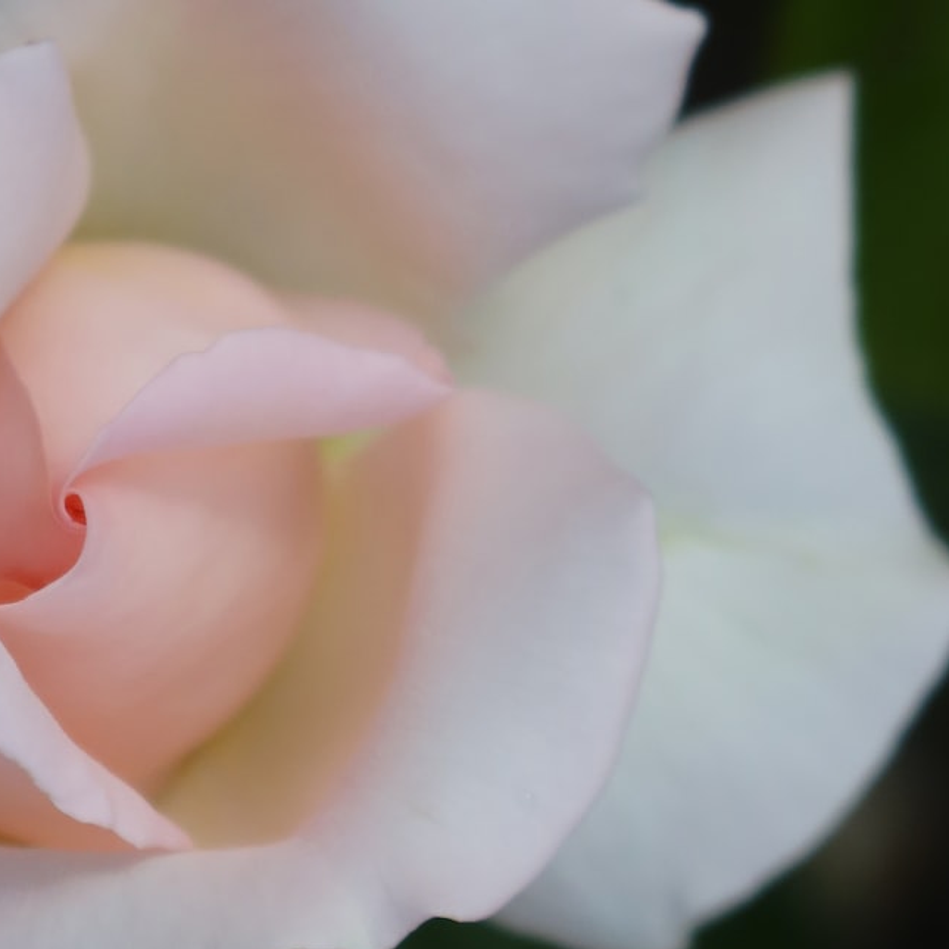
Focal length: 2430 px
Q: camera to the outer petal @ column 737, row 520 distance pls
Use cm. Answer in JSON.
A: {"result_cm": 14.0}
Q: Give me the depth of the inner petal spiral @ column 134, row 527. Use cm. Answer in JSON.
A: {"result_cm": 11.4}
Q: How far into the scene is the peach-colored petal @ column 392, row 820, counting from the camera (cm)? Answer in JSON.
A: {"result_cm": 11.4}
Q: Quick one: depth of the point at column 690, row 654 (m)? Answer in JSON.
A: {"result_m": 0.138}
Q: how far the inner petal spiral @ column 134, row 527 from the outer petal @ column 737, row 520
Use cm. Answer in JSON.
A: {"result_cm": 4.2}
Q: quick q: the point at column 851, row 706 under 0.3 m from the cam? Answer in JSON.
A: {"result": true}
